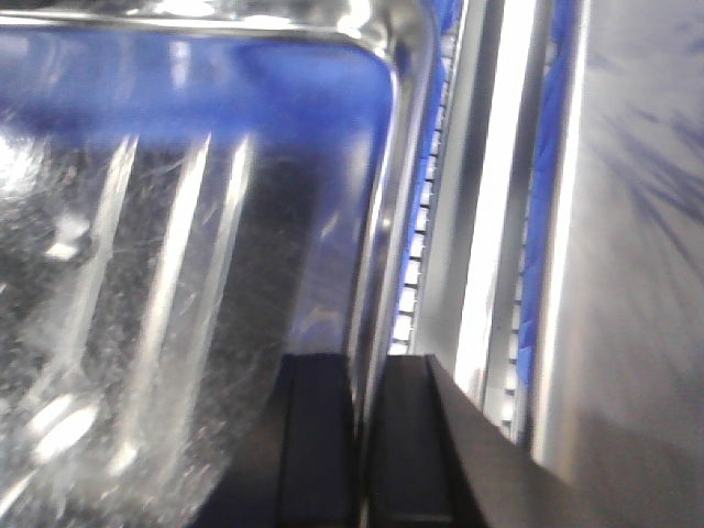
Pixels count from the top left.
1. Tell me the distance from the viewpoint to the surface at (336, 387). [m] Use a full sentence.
Seen from the camera, the surface at (336, 387) lies at a depth of 0.10 m.
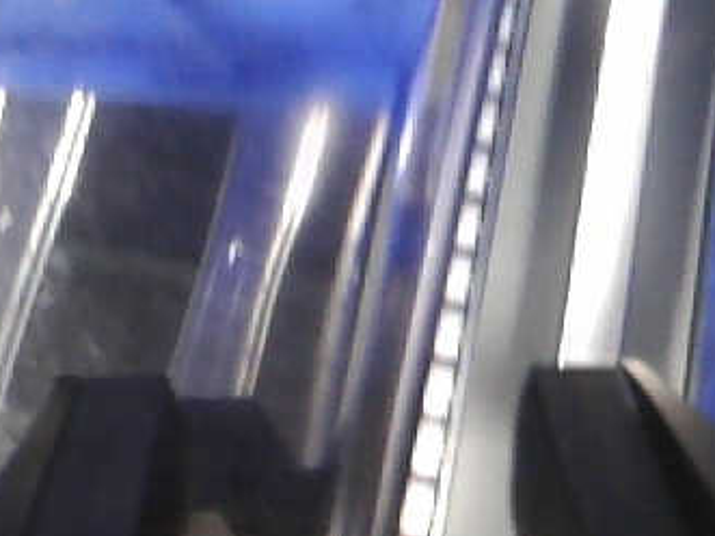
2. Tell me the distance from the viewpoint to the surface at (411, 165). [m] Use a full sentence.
Seen from the camera, the surface at (411, 165) lies at a depth of 0.15 m.
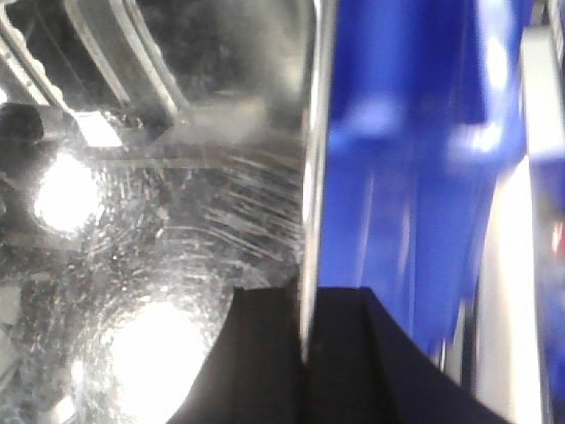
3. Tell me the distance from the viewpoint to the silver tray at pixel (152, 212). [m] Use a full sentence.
Seen from the camera, the silver tray at pixel (152, 212) lies at a depth of 0.24 m.
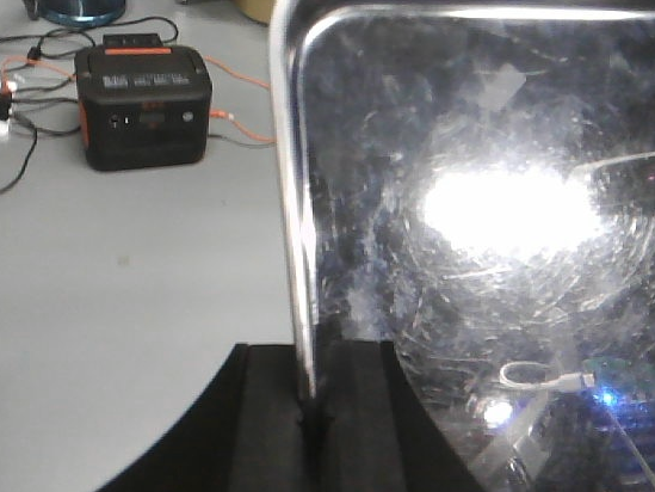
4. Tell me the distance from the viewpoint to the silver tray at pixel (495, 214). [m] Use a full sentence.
Seen from the camera, the silver tray at pixel (495, 214) lies at a depth of 0.17 m.
